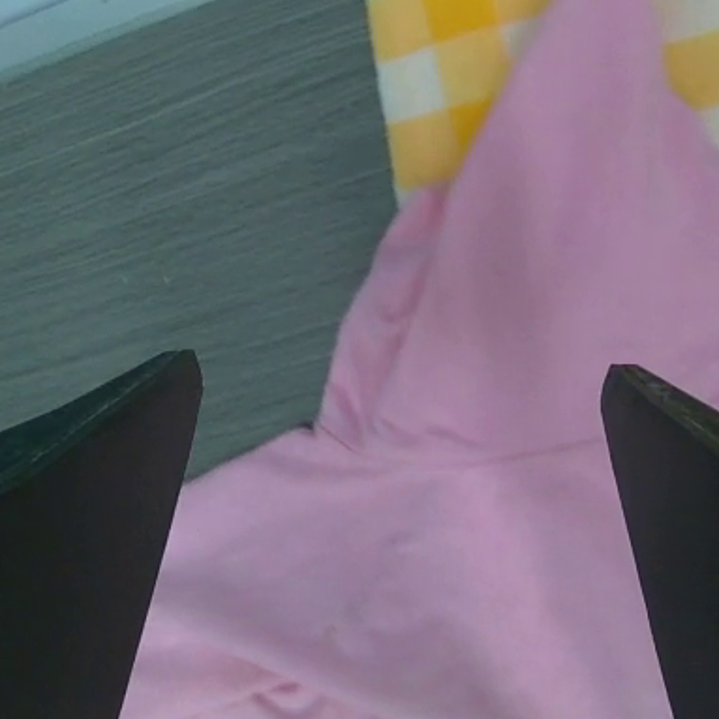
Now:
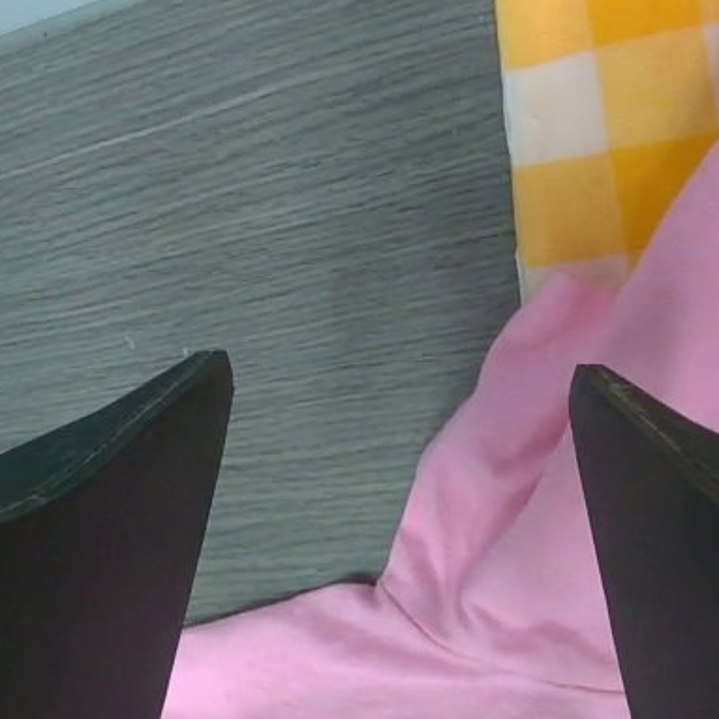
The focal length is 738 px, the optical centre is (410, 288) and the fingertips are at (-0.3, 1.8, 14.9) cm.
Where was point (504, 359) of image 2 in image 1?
[387, 253]
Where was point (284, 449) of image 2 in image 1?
[244, 341]
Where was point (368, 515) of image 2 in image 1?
[306, 379]
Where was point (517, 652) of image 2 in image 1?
[412, 446]
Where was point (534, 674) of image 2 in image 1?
[425, 463]
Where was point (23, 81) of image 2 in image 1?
[32, 97]
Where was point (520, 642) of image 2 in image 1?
[415, 441]
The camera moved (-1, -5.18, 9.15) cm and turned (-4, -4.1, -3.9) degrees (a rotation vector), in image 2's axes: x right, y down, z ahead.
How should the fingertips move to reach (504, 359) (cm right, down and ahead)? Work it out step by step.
In image 1: (387, 253)
Lens distortion: small
Without the rotation = (387, 253) rotated by (4, 4.1, 3.9) degrees = (444, 201)
Parallax in y = 201 - 359 = -158 px
Pixels from centre = 201 - 288 = -87 px
Depth = (focal length * move down - pixels from centre * move ahead) / parallax = (738 * (-5.18) - (-87) * 9.15) / (-158) = (-3822.84 - (-796.05)) / (-158) = -3026.79 / (-158) = 19.2 cm
Right of the camera = (x - centre x) * depth / focal length = (504 - 410) * 19.2 / 738 = 2.4 cm
Down from the camera = (y - centre y) * depth / focal length = (359 - 288) * 19.2 / 738 = 1.8 cm
Offset = (right, down, depth) - fingertips = (2.4, 1.8, 19.2) - (-0.3, 1.8, 14.9) = (2.7, 0.0, 4.3) cm
Is that point where the fingertips would close? no
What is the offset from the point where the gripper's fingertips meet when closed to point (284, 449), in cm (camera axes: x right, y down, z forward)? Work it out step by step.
In image 1: (244, 341)
Lens distortion: small
Without the rotation = (244, 341) rotated by (4, 4.1, 3.9) degrees = (298, 280)
Parallax in y = 280 - 449 = -169 px
Pixels from centre = 280 - 288 = -8 px
Depth = (focal length * move down - pixels from centre * move ahead) / parallax = (738 * (-5.18) - (-8) * 9.15) / (-169) = (-3822.84 - (-73.2)) / (-169) = -3749.64 / (-169) = 22.2 cm
Right of the camera = (x - centre x) * depth / focal length = (284 - 410) * 22.2 / 738 = -3.8 cm
Down from the camera = (y - centre y) * depth / focal length = (449 - 288) * 22.2 / 738 = 4.8 cm
Offset = (right, down, depth) - fingertips = (-3.8, 4.8, 22.2) - (-0.3, 1.8, 14.9) = (-3.5, 3.0, 7.3) cm
Is that point where the fingertips would close? no
